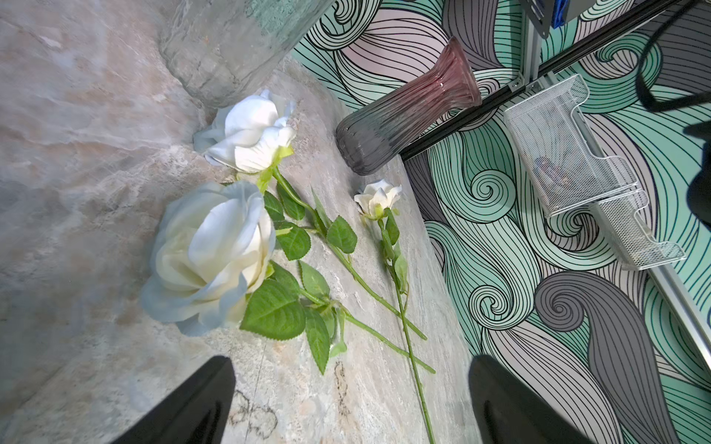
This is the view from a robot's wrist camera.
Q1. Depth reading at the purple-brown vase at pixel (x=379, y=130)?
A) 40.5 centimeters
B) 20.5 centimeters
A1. A

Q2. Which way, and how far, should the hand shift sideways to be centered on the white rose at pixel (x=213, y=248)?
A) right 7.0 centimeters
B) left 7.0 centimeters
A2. B

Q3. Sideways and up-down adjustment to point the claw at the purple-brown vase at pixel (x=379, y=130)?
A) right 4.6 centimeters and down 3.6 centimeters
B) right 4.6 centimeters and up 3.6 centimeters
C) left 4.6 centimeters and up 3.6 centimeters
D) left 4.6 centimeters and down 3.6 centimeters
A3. B

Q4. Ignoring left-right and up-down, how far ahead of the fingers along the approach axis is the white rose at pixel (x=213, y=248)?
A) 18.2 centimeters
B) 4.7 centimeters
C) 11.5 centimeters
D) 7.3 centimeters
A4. B

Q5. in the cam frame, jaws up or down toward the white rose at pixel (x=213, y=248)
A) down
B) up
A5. B

